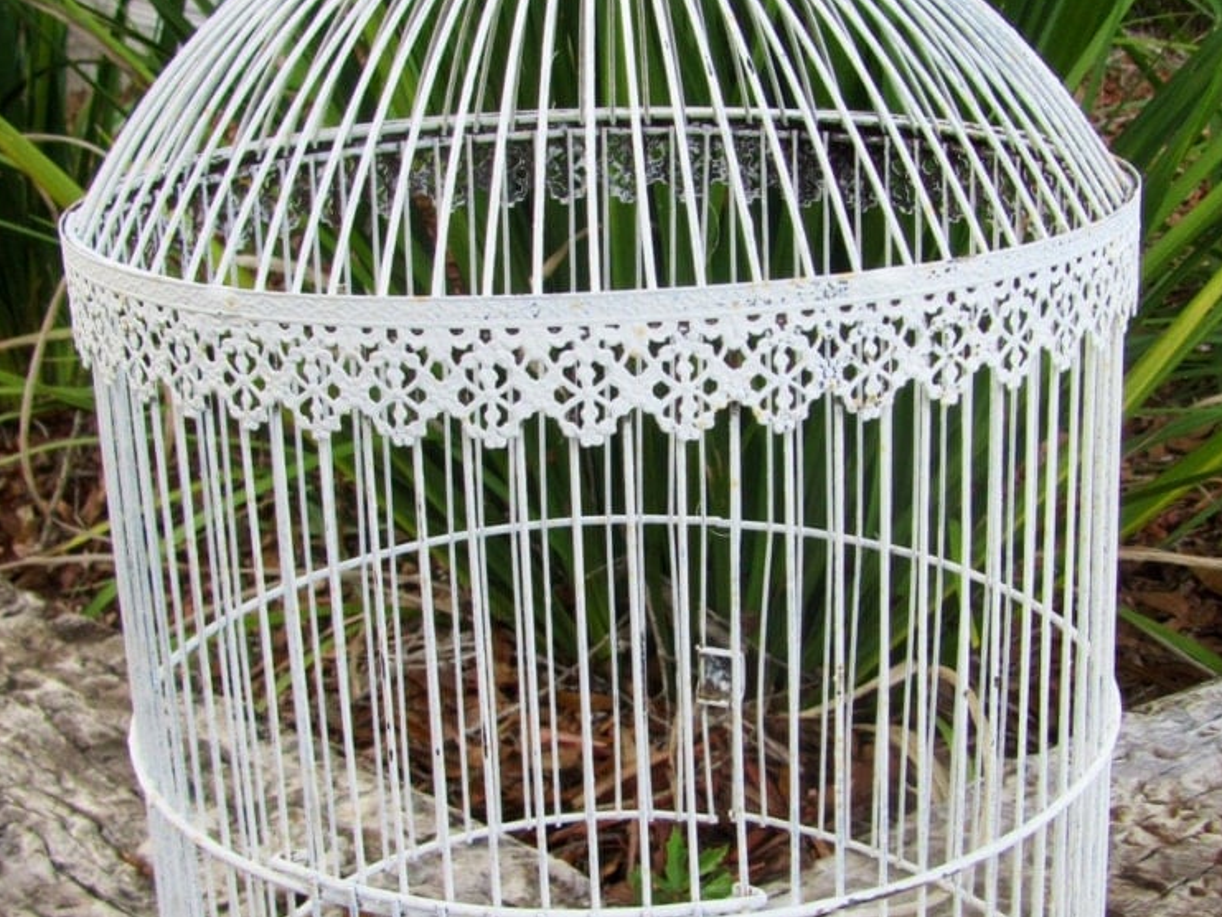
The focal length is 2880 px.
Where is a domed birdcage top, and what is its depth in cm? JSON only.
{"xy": [587, 88], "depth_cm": 79.7}
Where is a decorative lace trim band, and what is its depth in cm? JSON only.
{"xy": [609, 342], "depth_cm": 75.0}
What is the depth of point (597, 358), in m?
0.75
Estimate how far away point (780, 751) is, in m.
1.15
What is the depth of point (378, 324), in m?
0.75
